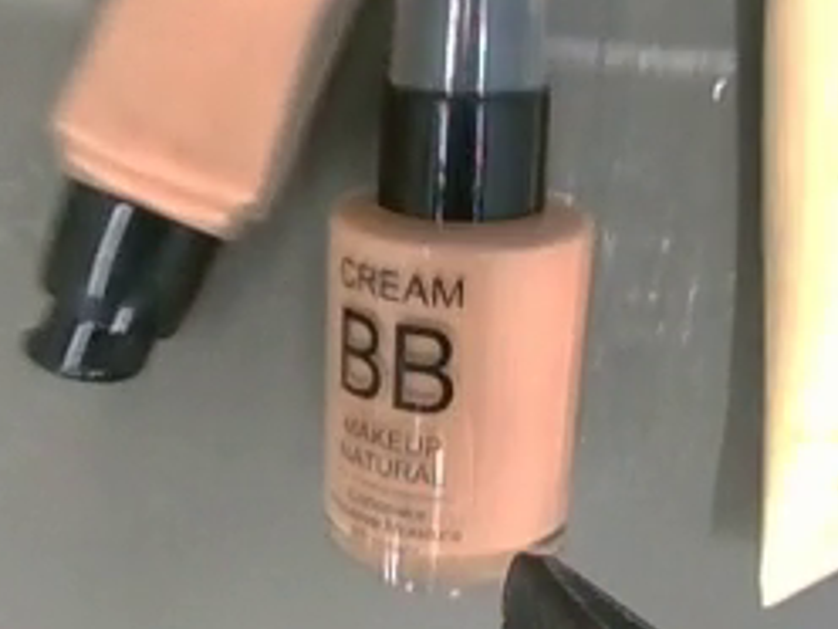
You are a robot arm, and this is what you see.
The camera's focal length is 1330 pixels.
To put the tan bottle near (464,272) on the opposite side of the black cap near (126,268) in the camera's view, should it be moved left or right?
Left.
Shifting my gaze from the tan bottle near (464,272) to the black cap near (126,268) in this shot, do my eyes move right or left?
Left.
